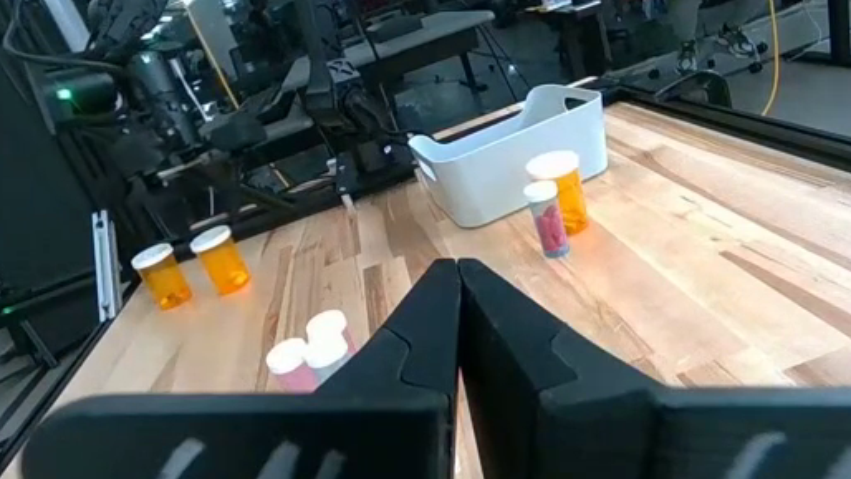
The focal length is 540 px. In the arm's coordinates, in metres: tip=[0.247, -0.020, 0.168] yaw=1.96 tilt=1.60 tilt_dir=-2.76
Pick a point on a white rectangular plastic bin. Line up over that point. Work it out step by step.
White rectangular plastic bin: pixel (475, 178)
Where the gripper would land: below the image
Error right in the image: about 0.016 m
Error up in the image: about 0.402 m
Image right, in the arm's axes = (cos(yaw), sin(yaw)) = (cos(1.96), sin(1.96)) = (-0.379, 0.925)
Image up, in the arm's axes = (-sin(yaw), cos(yaw)) = (-0.925, -0.379)
Move = error right * image right + error up * image up = 0.016 * (-0.379, 0.925) + 0.402 * (-0.925, -0.379) = (-0.378, -0.138) m
New position = tip + move = (0.247, -0.020) + (-0.378, -0.138) = (-0.131, -0.158) m
Distance to move = sqrt((-0.378)^2 + (-0.138)^2) = 0.402 m
Already lined up (within 0.02 m)? 0.402 >= 0.02, so no
